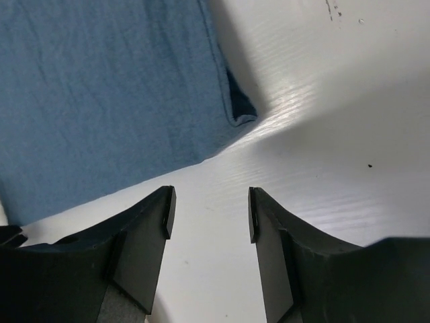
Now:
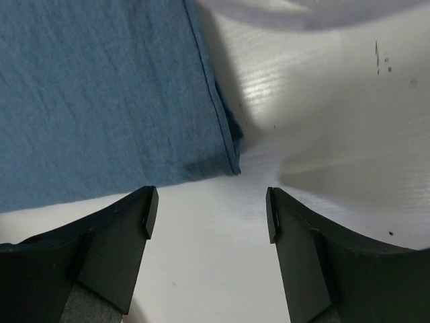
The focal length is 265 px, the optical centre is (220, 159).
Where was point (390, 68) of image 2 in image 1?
[339, 13]
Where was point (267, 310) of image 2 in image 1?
hidden
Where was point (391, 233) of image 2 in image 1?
[369, 163]
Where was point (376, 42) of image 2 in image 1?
out of view
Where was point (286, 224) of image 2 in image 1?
on the gripper
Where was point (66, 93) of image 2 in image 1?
[90, 87]
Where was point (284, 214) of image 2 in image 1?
on the gripper
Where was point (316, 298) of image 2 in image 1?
on the gripper
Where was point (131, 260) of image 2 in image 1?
on the gripper
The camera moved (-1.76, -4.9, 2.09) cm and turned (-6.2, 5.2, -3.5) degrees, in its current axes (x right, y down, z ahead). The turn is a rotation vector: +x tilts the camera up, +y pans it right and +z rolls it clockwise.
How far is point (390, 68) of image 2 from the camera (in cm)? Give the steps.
In image 1: (339, 13)
Lens distortion: small
With the camera's turn undone = (339, 13) rotated by (6.2, -5.2, 3.5) degrees = (328, -13)
Disparity in y = -13 - 68 = -81 px
Pixels from centre = -13 - 159 = -172 px
Depth = (focal length * move down - pixels from centre * move ahead) / disparity = (265 * (-4.9) - (-172) * 2.09) / (-81) = (-1298.5 - (-359.48)) / (-81) = -939.02 / (-81) = 11.6 cm
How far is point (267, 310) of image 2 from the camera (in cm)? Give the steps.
In image 1: hidden, so can't triangulate
Estimated depth ~ 19.6 cm
